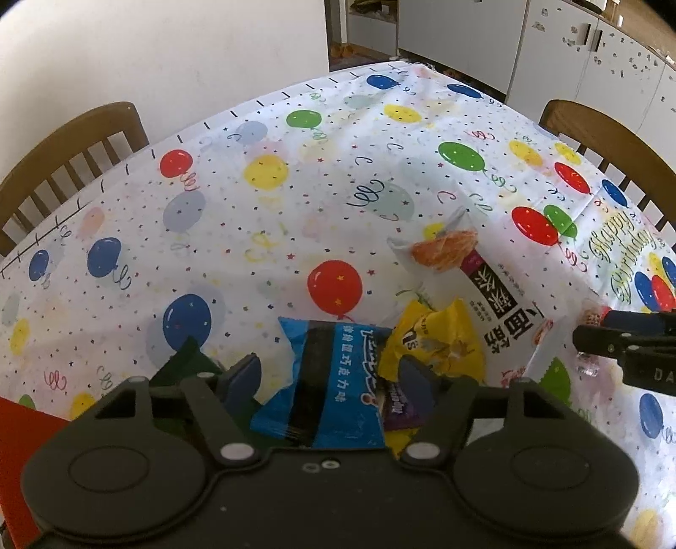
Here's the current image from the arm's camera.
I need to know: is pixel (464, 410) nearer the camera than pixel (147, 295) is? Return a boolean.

True

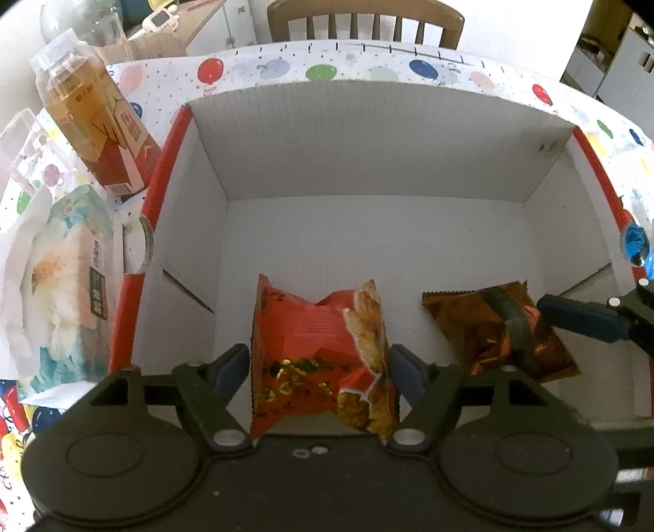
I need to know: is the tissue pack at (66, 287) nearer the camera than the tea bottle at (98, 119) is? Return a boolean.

True

